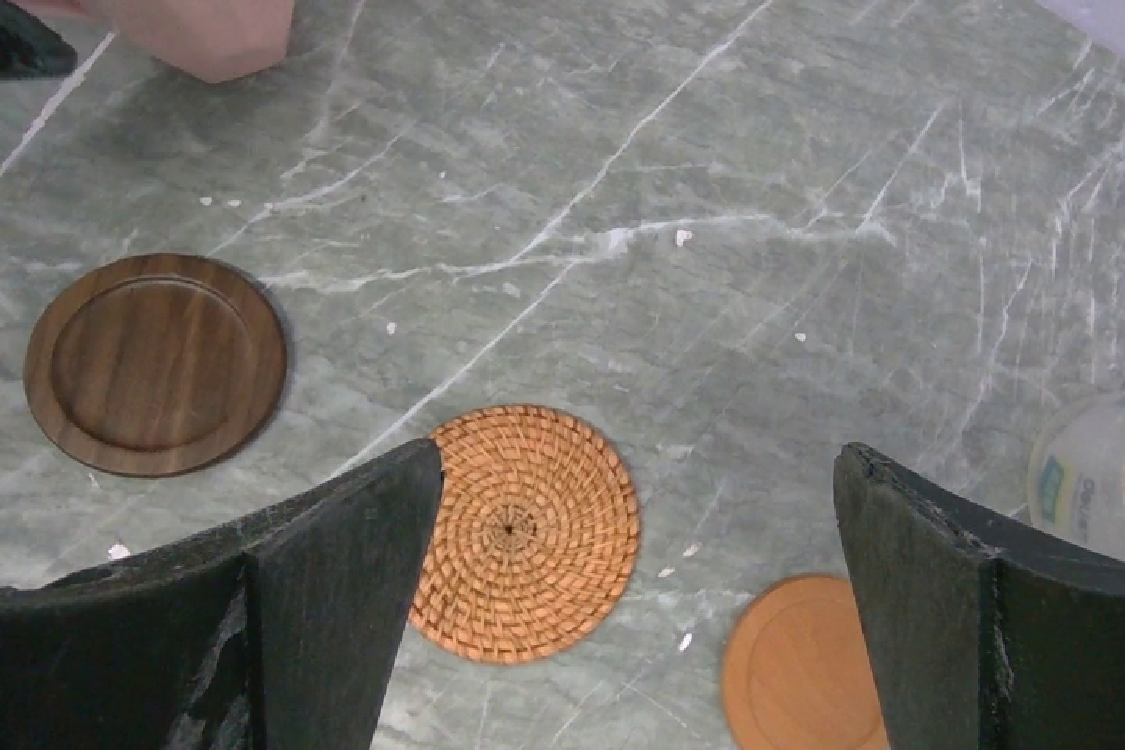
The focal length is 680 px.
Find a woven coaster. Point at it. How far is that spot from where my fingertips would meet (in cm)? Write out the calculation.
Where the fingertips would meet: at (636, 457), depth ≈ 14.9 cm
Woven coaster: at (536, 530), depth ≈ 28.7 cm
Forward = object depth − fingertip depth = 28.7 − 14.9 = 13.8 cm
Right of the fingertips ≈ -4.8 cm
Down from the fingertips ≈ 4.8 cm
Straight-line distance = √(forward² + right² + down²) = √(13.8² + (-4.8)² + 4.8²) = 15.4 cm
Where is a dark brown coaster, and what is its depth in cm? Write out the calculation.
Position in the image: (155, 360)
Opposite edges: (155, 255), (155, 475)
Apparent span = 475 − 255 = 220 px
Real span ≈ 8.8 cm
Depth = focal length × real span ÷ apparent span = 680 × 8.8 ÷ 220 = 27.2 cm
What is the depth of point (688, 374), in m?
0.32
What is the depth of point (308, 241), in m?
0.29
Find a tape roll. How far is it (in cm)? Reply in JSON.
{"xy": [1099, 430], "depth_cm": 32.6}
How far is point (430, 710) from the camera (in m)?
0.27
